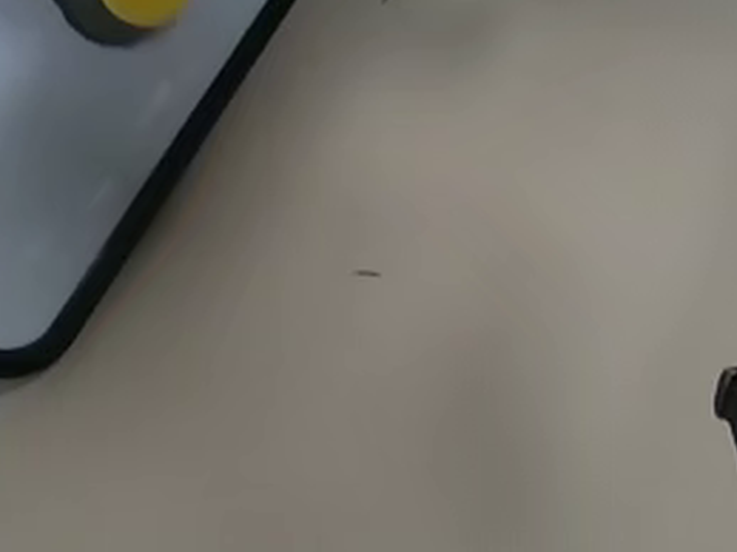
1. For the log: distance between the spot at pixel (49, 172) and the spot at pixel (405, 490)?
(A) 76 millimeters
(B) 158 millimeters
(C) 325 millimeters
(D) 37 millimeters
A
2. Estimate the camera's range to the spot at pixel (564, 320).
(A) 588 millimeters
(B) 101 millimeters
(C) 182 millimeters
(D) 327 millimeters
C
3. Between the spot at pixel (485, 351) and the spot at pixel (488, 442), what's the distance?
16 millimeters
4. i need the depth for the spot at pixel (405, 490)
(A) 322 millimeters
(B) 168 millimeters
(C) 615 millimeters
(D) 88 millimeters
B
5. Give me the depth of the spot at pixel (510, 431).
(A) 318 millimeters
(B) 172 millimeters
B
6. How far is the spot at pixel (485, 351) from where the picture was taken?
(A) 477 millimeters
(B) 293 millimeters
(C) 110 millimeters
(D) 180 millimeters
D
